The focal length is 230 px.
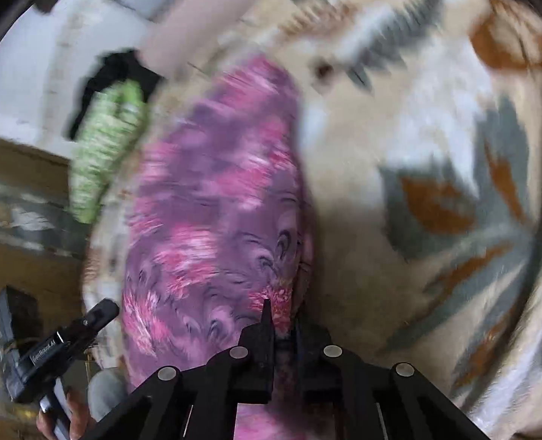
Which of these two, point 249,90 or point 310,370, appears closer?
point 310,370

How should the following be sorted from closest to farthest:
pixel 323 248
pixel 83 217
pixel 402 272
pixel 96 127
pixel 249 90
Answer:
pixel 402 272, pixel 323 248, pixel 249 90, pixel 96 127, pixel 83 217

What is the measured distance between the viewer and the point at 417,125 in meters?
0.115

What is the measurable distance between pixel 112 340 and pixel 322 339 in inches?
17.99

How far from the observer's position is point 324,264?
0.423ft

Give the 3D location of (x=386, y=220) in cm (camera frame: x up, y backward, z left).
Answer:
(0.1, -11.4, -6.2)

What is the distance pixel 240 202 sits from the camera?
0.466 feet

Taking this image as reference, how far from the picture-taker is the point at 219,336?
0.122 m

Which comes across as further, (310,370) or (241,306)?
(241,306)

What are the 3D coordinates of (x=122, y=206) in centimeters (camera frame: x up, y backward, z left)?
(4.3, -49.6, 37.1)

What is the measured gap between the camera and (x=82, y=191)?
58.5 cm

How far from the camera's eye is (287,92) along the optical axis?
0.151 metres

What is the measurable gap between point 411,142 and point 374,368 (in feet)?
0.400

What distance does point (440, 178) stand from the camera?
9.8cm

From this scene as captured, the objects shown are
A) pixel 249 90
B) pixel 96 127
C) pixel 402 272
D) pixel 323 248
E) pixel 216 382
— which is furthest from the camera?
pixel 96 127

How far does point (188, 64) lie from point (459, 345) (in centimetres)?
64.9

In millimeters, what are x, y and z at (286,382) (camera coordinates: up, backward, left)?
(-78, -93, -7)

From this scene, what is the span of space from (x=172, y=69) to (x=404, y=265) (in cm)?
64.0

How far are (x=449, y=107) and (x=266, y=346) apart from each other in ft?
0.544

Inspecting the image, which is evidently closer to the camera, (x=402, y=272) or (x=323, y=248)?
(x=402, y=272)

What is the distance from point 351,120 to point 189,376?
0.572ft

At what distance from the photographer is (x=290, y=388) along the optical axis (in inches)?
3.63

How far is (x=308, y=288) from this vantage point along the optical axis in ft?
0.426
